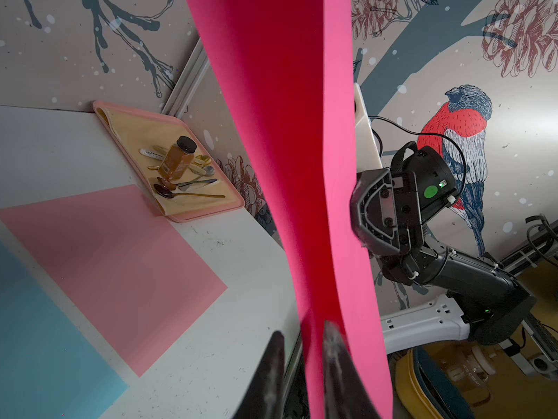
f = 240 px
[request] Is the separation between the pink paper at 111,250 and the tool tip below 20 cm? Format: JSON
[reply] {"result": false}
